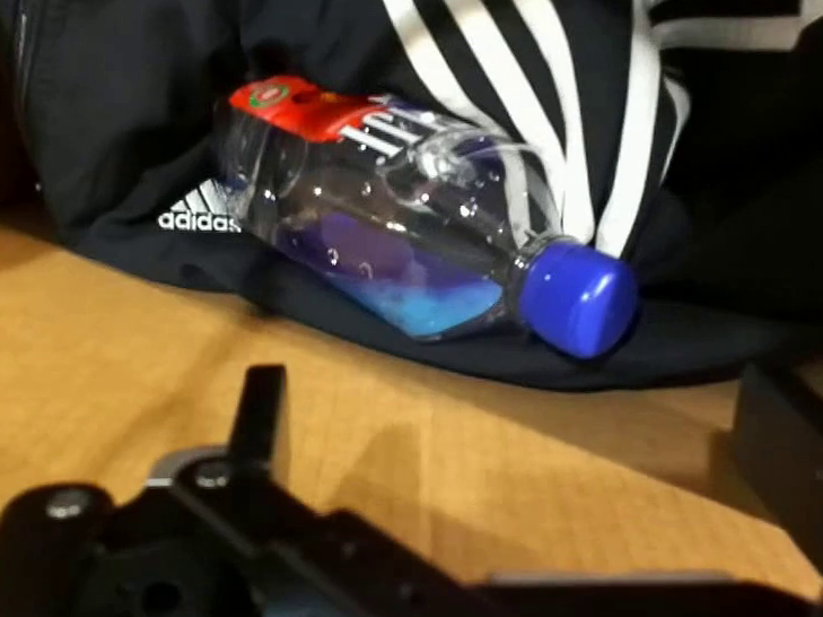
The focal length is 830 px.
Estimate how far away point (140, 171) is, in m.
0.33
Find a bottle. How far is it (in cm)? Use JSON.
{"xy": [414, 207], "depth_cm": 25.1}
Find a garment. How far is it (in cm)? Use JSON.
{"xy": [143, 44], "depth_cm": 28.1}
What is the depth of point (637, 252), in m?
0.27
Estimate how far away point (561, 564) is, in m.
0.20
